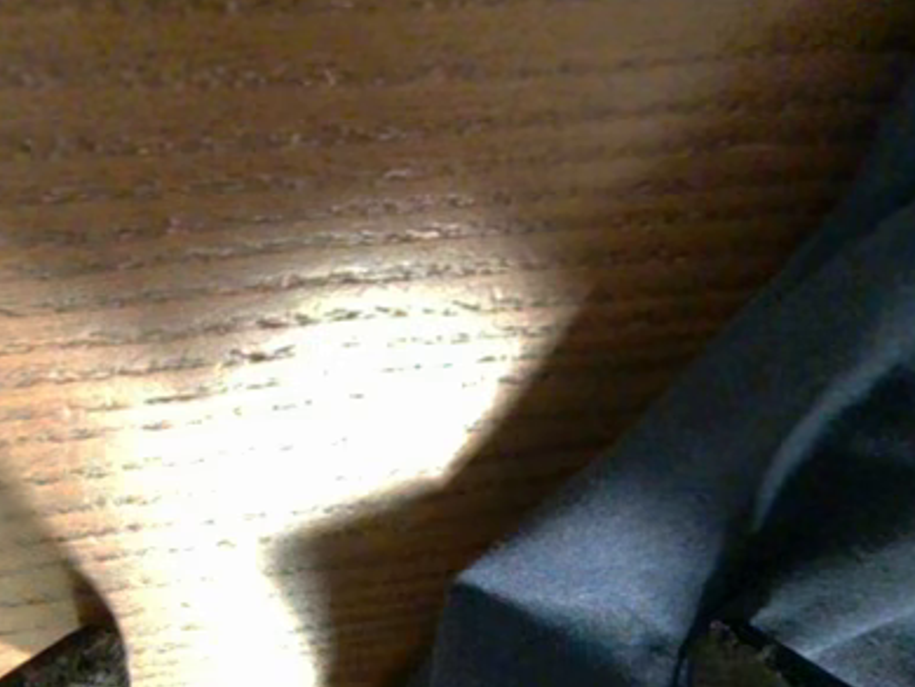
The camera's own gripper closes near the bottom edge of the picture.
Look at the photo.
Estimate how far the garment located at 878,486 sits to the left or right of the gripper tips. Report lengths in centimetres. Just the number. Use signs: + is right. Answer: +5.4
